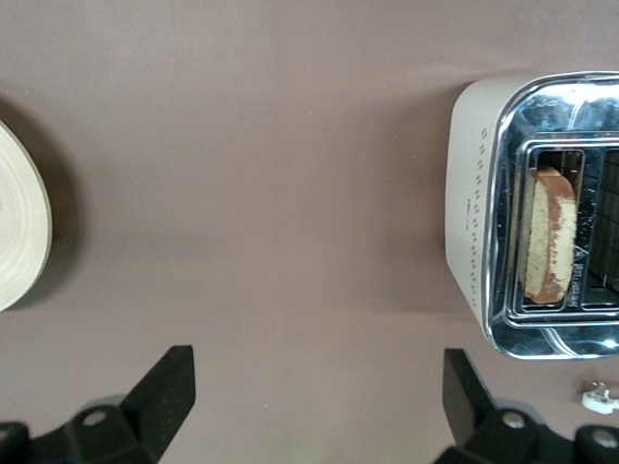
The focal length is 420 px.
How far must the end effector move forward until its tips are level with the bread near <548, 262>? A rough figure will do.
16cm
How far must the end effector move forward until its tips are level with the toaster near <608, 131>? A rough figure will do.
16cm
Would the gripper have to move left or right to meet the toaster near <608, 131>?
Right
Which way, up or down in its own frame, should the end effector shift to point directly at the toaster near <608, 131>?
Up
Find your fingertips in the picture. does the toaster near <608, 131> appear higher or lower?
Higher
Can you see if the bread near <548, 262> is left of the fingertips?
No
